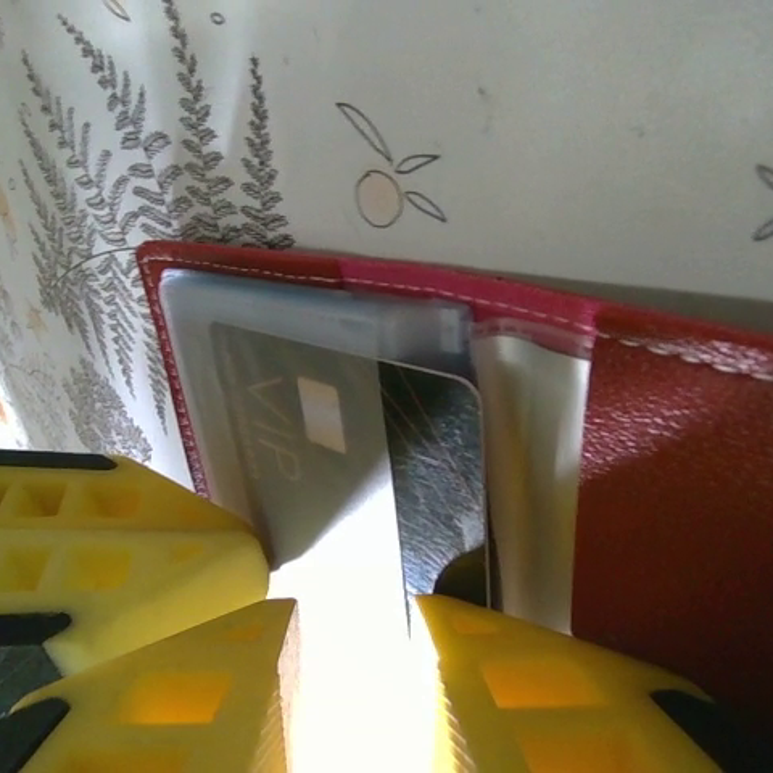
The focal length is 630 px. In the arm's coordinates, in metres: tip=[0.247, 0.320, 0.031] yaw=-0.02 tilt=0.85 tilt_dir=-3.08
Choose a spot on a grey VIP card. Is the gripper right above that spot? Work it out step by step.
Grey VIP card: at (295, 427)
Where the gripper would land: (399, 594)
Offset right in the image ≈ -0.022 m
Offset up in the image ≈ 0.022 m
Image right, in the arm's axes = (cos(yaw), sin(yaw)) = (cos(-0.02), sin(-0.02)) = (1.000, -0.020)
Image up, in the arm's axes = (-sin(yaw), cos(yaw)) = (0.020, 1.000)
Move = offset right × image right + offset up × image up = -0.022 × (1.000, -0.020) + 0.022 × (0.020, 1.000) = (-0.022, 0.022) m
Goal = tip + move = (0.247, 0.320) + (-0.022, 0.022) = (0.225, 0.342) m
Length of the move = √((-0.022)² + 0.022²) = 0.031 m
Lined up (within 0.02 m)? 0.031 ≥ 0.02, so no
